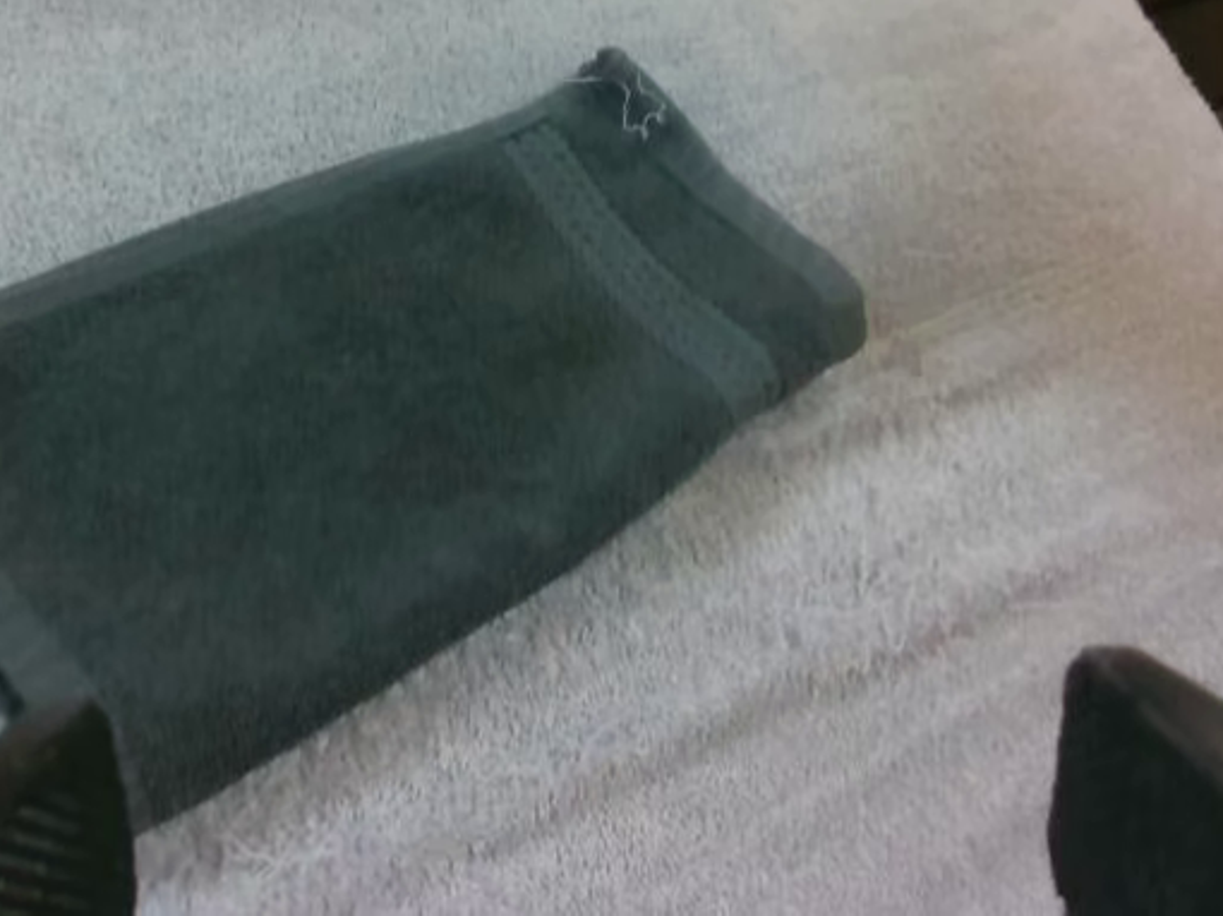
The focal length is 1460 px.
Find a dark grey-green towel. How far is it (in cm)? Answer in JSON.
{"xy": [212, 473], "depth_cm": 38.6}
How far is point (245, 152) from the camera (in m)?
0.441
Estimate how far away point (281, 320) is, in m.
0.416
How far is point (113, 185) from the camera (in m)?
0.417
